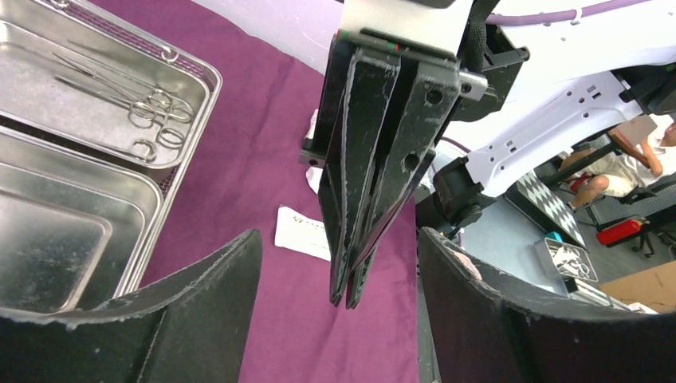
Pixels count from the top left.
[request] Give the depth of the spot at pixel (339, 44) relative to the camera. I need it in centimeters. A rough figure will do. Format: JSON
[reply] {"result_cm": 16}
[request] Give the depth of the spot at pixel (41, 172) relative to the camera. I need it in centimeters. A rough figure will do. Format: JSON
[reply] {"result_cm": 32}
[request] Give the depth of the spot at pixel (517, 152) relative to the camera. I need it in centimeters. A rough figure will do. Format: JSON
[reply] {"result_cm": 45}
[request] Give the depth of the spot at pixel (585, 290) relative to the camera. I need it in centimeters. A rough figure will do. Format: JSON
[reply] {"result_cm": 78}
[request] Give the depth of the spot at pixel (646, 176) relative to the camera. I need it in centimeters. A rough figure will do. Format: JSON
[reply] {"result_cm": 294}
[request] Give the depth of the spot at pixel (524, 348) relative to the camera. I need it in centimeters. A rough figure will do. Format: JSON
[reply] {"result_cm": 6}
